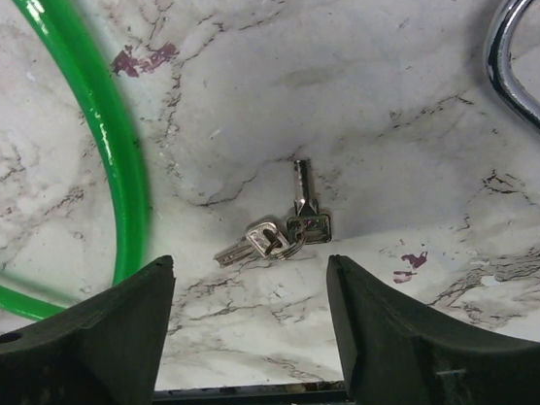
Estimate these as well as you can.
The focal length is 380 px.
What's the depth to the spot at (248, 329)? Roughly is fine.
0.21 meters
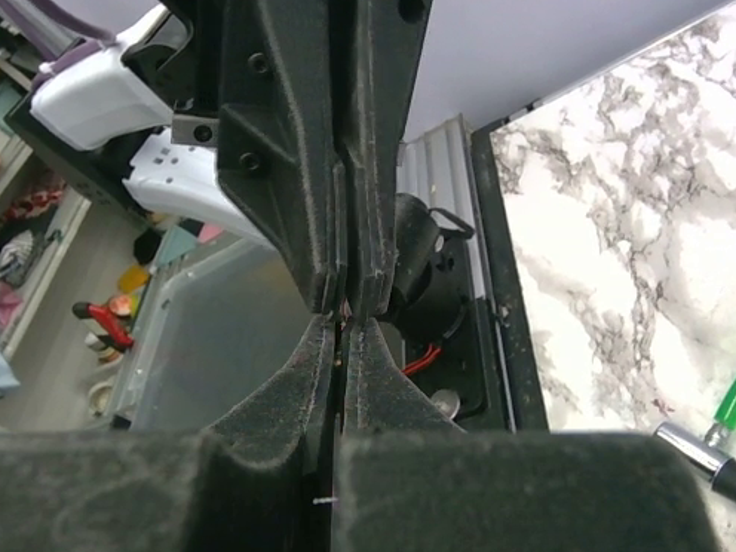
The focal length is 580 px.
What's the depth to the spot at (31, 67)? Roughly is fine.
2.13 meters
